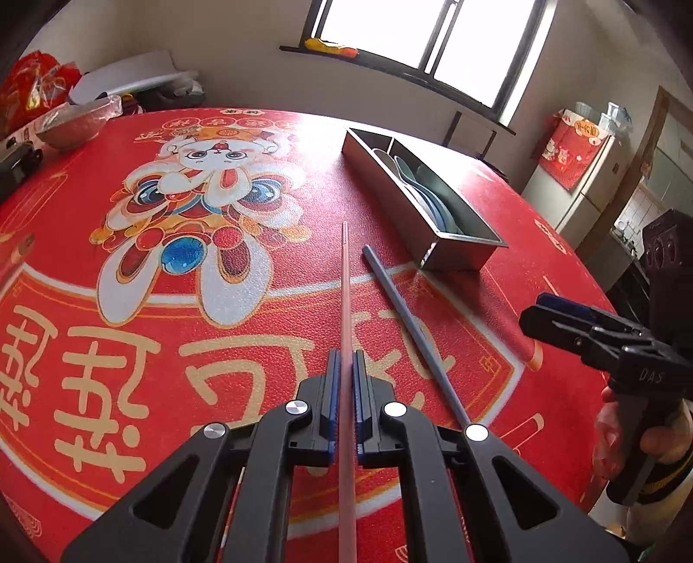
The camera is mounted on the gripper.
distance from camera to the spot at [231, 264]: 168mm
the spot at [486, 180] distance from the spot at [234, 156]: 572mm
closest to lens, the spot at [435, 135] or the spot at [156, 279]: the spot at [156, 279]
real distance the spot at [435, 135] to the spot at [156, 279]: 1619mm
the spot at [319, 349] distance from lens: 145mm
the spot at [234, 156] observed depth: 284mm
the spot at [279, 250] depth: 190mm
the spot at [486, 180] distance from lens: 558mm
